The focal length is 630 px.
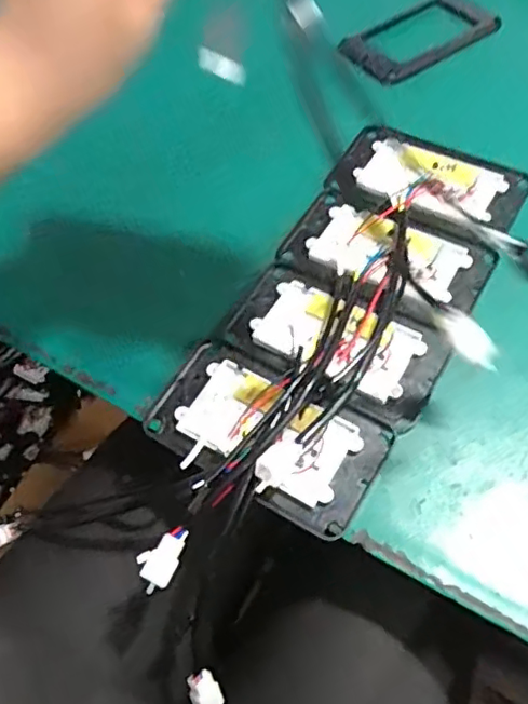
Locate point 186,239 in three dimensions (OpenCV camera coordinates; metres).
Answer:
(-0.065, -0.095, 0.534)

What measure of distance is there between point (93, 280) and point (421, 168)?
0.956ft

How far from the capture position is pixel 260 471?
390mm

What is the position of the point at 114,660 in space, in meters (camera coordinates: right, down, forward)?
(-0.111, 0.229, 0.468)

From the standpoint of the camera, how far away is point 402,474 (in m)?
0.411

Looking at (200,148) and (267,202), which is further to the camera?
(267,202)

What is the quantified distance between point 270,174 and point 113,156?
0.556 feet

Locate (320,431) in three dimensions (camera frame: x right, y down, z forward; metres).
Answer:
(0.037, 0.052, 0.418)

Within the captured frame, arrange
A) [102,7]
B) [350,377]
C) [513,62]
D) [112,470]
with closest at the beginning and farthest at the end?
[102,7], [350,377], [112,470], [513,62]

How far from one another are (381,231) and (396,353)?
11.4cm

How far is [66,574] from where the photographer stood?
0.469 meters

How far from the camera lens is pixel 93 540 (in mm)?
471

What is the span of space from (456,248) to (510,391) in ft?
0.406

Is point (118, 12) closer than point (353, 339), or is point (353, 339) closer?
point (118, 12)

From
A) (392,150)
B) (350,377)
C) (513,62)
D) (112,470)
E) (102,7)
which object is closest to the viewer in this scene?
(102,7)

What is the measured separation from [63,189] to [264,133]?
0.155m

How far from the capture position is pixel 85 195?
0.433m

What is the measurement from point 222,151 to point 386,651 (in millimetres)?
373

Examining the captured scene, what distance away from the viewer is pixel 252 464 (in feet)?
1.311

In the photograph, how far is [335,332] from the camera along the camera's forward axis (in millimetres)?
440

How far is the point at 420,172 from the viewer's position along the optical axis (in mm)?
534

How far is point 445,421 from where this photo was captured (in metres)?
0.429

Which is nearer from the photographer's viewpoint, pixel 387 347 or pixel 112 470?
pixel 387 347
